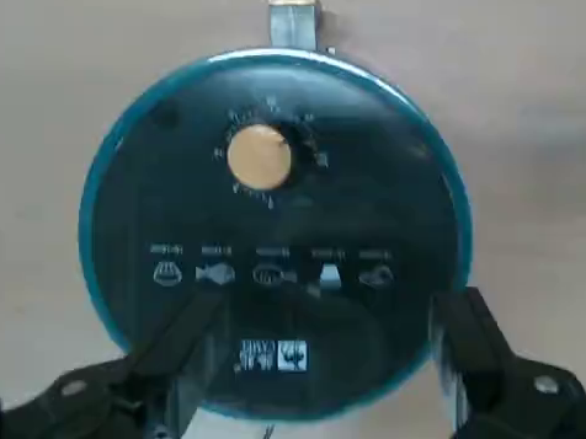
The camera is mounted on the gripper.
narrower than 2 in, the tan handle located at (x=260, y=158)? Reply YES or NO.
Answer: YES
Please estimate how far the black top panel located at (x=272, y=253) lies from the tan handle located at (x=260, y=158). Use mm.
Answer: Around 58 mm
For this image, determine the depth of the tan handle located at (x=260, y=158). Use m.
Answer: Around 0.223 m
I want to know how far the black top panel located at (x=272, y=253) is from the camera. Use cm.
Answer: Around 25.0 cm
